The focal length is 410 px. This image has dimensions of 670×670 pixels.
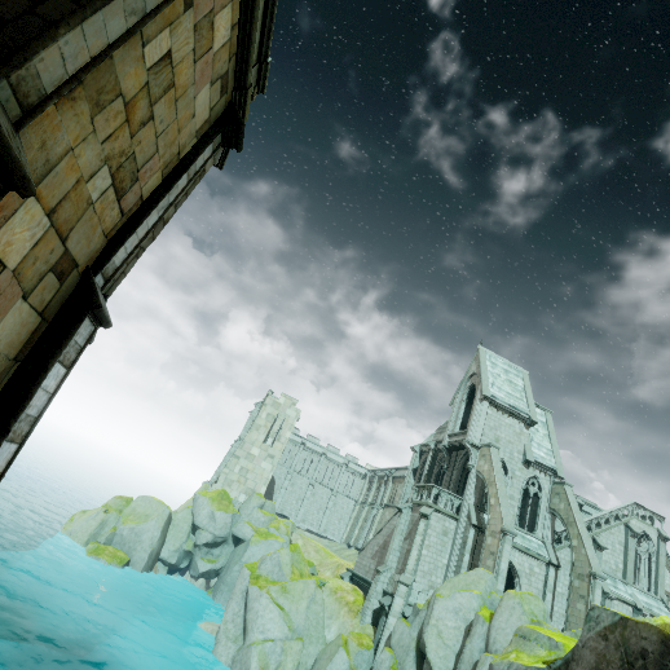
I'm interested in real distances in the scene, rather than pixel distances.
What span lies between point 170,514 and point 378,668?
25.8 m

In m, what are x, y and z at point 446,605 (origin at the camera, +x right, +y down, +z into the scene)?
(6.30, 15.03, 23.75)

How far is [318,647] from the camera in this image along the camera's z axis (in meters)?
27.6

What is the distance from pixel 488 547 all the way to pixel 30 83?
30915 millimetres

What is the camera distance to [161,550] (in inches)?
1661

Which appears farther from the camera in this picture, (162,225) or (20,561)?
(20,561)

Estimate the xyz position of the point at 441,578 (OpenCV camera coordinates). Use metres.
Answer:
(7.52, 16.90, 29.61)

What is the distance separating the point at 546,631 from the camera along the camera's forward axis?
8800mm

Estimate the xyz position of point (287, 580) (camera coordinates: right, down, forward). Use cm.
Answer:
(-312, 1656, 2920)

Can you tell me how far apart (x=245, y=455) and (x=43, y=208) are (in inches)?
1899

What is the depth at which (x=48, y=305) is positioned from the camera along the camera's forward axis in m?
6.05

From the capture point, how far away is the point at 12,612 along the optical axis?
1312 inches

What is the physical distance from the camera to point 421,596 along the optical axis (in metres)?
28.7

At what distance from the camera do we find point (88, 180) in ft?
18.3

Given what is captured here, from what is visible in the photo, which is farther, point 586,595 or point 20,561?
point 20,561

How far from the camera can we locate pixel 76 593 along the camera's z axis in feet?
109

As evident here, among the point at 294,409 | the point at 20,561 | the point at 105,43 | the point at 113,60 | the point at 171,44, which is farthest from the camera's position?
the point at 294,409

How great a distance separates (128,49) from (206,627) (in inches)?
1460

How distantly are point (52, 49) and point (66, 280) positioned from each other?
3.31m

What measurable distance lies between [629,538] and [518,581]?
1239cm

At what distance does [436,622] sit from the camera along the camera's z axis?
23383 mm

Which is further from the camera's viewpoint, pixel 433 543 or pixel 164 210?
pixel 433 543

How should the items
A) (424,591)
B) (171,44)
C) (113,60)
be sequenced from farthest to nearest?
(424,591), (171,44), (113,60)
